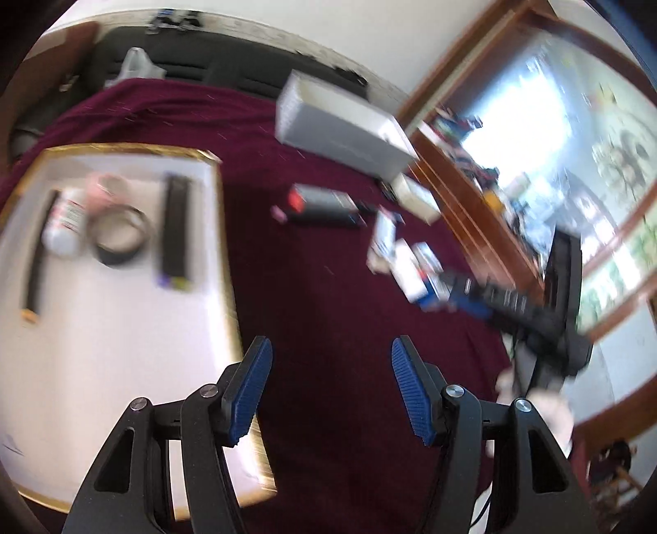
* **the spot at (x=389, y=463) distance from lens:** 187mm
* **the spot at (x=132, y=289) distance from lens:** 159mm
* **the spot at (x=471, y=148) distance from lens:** 1101mm
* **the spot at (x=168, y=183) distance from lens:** 220mm
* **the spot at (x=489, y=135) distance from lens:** 1003mm
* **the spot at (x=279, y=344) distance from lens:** 209mm
